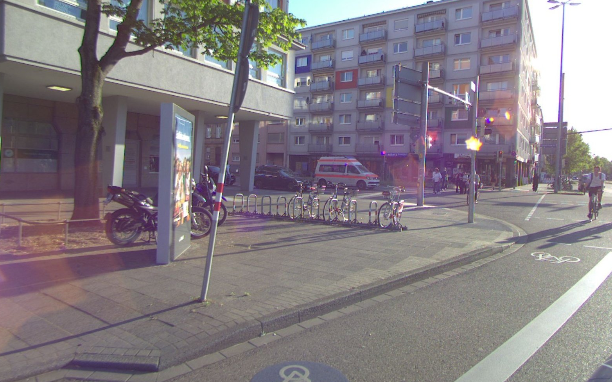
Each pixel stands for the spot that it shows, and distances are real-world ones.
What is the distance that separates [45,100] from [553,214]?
70.0 ft

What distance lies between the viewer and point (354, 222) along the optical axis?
419 inches

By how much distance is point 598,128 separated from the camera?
37.4m

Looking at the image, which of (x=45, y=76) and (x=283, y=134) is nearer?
(x=45, y=76)

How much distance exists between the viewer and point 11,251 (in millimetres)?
6219

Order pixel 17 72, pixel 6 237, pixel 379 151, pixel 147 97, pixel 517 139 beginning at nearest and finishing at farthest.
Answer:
pixel 6 237 → pixel 17 72 → pixel 147 97 → pixel 517 139 → pixel 379 151

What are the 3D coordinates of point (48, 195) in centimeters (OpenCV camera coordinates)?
(-1005, 14, 1510)

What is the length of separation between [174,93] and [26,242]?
905 cm

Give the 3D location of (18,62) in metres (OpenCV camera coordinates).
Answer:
(-8.09, -3.49, 10.71)

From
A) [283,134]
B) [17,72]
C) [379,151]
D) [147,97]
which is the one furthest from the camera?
[283,134]

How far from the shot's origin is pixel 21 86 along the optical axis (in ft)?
47.0

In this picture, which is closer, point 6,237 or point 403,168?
point 6,237

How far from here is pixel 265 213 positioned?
12.2m

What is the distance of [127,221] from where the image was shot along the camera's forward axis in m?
6.80

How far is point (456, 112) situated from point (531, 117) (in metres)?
17.4

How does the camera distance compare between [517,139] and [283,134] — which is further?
[283,134]

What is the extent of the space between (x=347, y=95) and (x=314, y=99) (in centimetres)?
509

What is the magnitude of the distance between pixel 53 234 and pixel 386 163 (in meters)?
45.1

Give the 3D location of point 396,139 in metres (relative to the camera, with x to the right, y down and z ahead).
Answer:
(11.38, -6.28, 48.66)

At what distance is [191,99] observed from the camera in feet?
52.2

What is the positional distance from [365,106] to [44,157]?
3904cm

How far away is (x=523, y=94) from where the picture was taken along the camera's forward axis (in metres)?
42.8

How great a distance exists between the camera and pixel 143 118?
21009mm
